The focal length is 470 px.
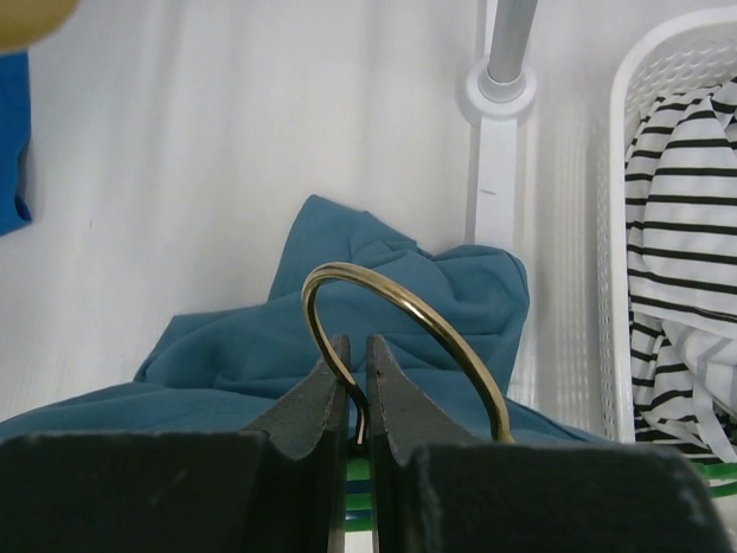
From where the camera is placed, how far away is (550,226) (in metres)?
0.368

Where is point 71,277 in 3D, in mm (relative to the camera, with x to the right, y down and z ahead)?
(-254, 1, 396)

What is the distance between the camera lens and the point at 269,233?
38.7 centimetres

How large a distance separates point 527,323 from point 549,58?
0.228 metres

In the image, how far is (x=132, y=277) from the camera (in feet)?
1.284

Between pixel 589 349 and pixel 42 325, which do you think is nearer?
pixel 589 349

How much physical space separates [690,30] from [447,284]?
227 mm

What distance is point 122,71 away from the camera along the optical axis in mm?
428

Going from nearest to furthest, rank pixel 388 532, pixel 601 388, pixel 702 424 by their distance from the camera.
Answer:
pixel 388 532 < pixel 702 424 < pixel 601 388

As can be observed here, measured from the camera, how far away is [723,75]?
33.4 centimetres

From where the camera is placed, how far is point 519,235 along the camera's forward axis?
364 mm

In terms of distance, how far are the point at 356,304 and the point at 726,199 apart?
10.05 inches

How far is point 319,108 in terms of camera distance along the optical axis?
1.326ft

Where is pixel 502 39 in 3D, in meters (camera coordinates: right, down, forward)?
(0.090, -0.158, 0.308)

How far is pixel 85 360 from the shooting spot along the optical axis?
0.382m

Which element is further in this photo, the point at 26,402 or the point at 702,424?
the point at 26,402

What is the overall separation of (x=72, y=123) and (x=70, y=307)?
17.0 cm

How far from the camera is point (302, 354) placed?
0.328 meters

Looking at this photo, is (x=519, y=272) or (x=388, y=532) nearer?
(x=388, y=532)

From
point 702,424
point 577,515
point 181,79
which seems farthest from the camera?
point 181,79

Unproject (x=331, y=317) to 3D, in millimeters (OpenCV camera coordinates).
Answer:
(-27, 31, 344)

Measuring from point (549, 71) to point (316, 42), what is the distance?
0.670 ft

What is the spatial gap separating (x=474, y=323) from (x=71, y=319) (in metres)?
0.331
